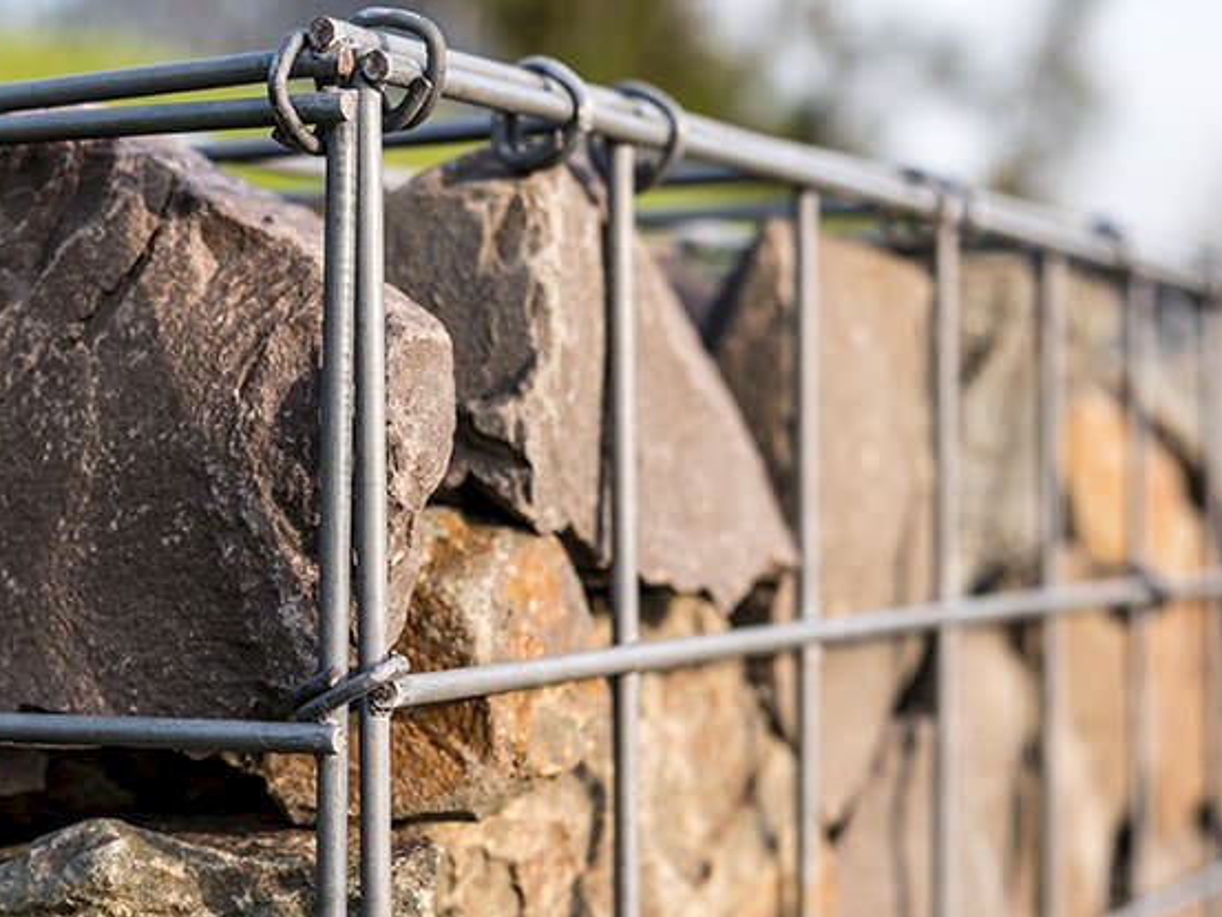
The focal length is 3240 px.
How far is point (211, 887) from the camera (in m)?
0.64
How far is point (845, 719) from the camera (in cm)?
87.7
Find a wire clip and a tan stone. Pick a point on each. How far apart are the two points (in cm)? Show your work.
Wire clip: at (549, 138), depth ≈ 70.4 cm
Tan stone: at (849, 458), depth ≈ 86.7 cm
Gap in the image plane ≈ 10.7 cm
Depth gap = 86.7 - 70.4 = 16.3 cm
Distance = sqrt(gap in the image plane^2 + depth gap^2) = sqrt(10.7^2 + 16.3^2) = 19.5 cm
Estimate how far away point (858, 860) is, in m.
0.90
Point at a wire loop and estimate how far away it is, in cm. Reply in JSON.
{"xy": [283, 102], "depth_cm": 59.4}
